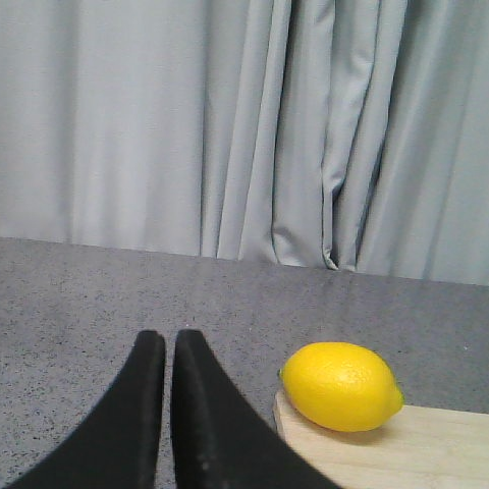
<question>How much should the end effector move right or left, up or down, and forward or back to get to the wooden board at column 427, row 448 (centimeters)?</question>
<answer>20 cm right, 23 cm down, 21 cm forward</answer>
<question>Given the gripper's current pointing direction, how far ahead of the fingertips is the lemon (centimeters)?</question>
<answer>21 cm</answer>
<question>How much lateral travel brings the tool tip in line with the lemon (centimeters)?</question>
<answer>13 cm right</answer>
